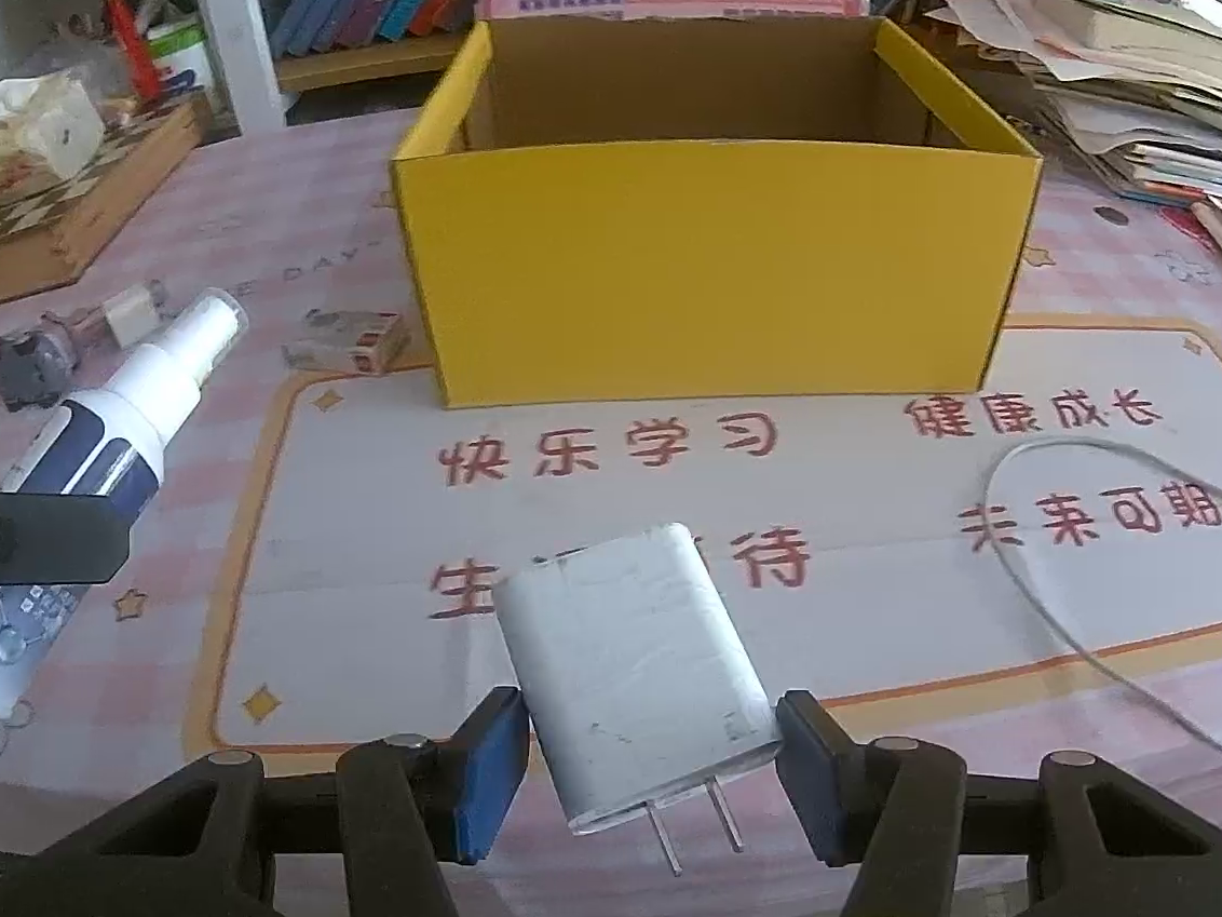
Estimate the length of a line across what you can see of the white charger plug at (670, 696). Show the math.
Real size ~ 3.9 cm
Opposite edges: (539, 743), (752, 667)
Size in the image = sqrt((752 - 539)**2 + (743 - 667)**2) = 226 px
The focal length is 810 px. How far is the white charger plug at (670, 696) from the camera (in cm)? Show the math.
Distance = focal length * real size / size in the image = 810 * 3.9 / 226 = 14.0 cm
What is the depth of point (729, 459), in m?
0.32
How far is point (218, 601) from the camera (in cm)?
27.9
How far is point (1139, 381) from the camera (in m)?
0.35
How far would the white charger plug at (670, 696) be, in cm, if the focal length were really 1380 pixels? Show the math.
Distance = focal length * real size / size in the image = 1380 * 3.9 / 226 = 23.8 cm
